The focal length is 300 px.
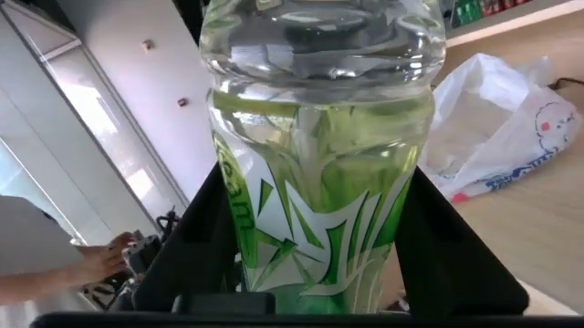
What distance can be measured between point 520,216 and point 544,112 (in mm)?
181

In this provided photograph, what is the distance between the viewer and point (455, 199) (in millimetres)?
424

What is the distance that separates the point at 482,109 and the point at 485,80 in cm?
5.3

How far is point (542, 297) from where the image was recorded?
0.262 m

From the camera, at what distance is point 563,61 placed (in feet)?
2.130

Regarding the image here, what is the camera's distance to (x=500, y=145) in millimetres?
404

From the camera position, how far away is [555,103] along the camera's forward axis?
43.3 centimetres

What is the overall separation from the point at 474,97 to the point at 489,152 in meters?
0.194

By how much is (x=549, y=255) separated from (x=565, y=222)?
0.050 m

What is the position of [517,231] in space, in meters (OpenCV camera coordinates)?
(0.253, 0.075, 0.332)

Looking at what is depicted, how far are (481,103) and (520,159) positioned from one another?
0.192m

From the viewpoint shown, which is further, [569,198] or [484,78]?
[484,78]

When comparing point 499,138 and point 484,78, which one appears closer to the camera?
point 499,138

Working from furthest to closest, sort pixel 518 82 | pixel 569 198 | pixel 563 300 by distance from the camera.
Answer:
1. pixel 518 82
2. pixel 569 198
3. pixel 563 300

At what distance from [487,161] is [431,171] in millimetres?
125

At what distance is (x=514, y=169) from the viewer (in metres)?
0.393

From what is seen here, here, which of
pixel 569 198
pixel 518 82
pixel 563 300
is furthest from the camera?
pixel 518 82

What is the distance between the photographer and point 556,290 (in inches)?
10.27

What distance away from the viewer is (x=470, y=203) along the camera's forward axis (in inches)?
16.19

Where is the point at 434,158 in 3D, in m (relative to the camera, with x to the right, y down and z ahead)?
(0.265, -0.011, 0.553)

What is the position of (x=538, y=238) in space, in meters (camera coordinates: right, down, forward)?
(0.260, 0.077, 0.312)

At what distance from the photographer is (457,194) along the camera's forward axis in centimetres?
41.3

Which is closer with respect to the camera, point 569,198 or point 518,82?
point 569,198
